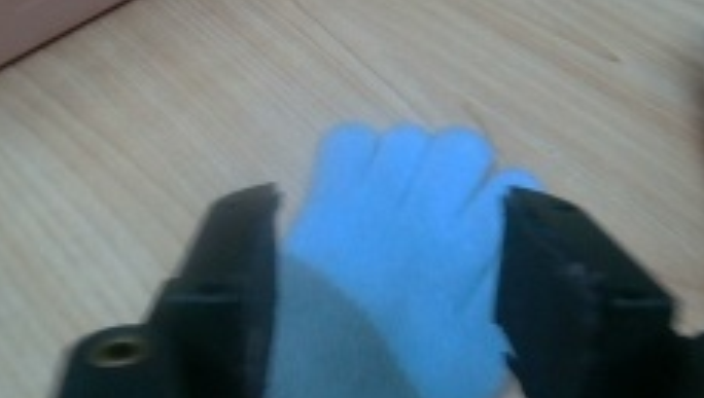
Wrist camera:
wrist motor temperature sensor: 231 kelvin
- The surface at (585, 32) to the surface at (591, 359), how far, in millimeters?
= 215
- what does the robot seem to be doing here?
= it looks like the gripper is reaching to pick something up off a wooden surface.
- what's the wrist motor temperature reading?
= the wrist motor temperature reads 231 kelvin.
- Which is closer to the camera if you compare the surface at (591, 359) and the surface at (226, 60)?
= surface at (591, 359)
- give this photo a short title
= gripper over a blue glove
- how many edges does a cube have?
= a cube has 12 edges.
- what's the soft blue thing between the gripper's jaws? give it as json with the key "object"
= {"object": "glove"}
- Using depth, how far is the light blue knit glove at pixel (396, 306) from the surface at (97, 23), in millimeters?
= 174
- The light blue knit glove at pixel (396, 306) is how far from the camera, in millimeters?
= 183
